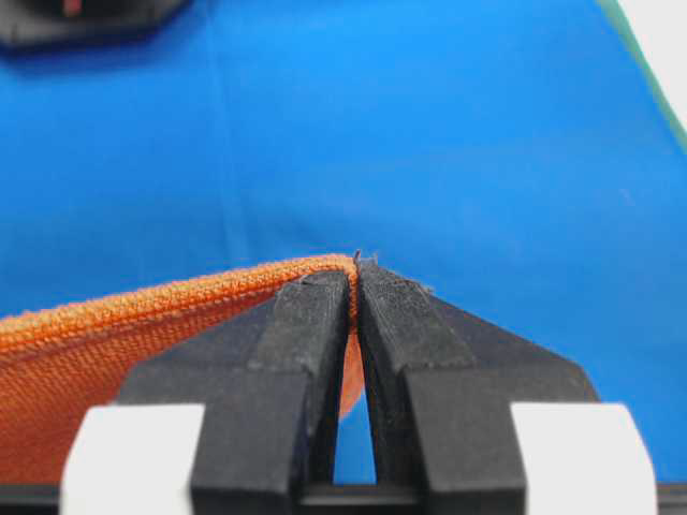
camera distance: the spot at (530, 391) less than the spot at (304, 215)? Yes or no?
yes
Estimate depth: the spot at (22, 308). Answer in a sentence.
Its depth is about 324mm.
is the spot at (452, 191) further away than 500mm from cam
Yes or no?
no
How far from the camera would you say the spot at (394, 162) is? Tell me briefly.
Somewhere near 364mm.
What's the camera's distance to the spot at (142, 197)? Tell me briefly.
Depth: 353mm.
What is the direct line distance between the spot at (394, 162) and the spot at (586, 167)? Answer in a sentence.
It comes to 102mm.
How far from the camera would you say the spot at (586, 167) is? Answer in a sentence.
It's 361mm away.
